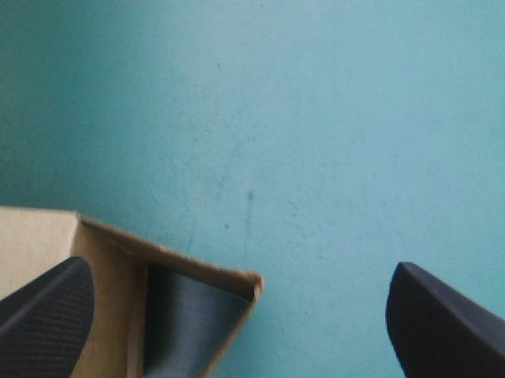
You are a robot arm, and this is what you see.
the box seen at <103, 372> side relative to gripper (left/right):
left
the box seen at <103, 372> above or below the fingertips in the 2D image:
below
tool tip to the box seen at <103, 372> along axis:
12.8 centimetres
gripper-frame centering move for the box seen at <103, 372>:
9.8 centimetres left / 16.3 centimetres down
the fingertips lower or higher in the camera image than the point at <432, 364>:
higher
